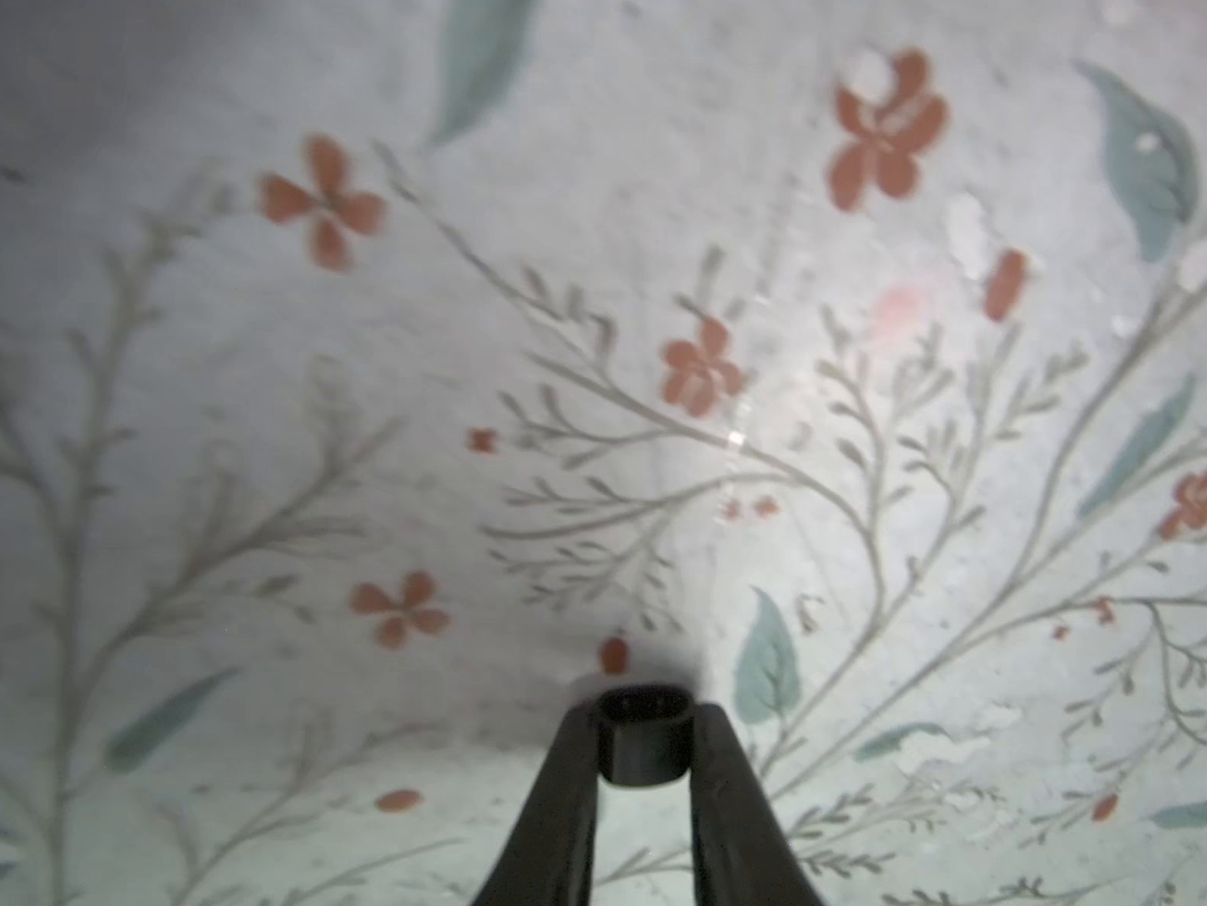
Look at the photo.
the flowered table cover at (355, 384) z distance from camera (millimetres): 70
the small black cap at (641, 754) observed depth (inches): 3.4
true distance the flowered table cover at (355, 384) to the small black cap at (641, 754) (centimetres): 7.0
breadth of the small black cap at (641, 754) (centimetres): 1.6
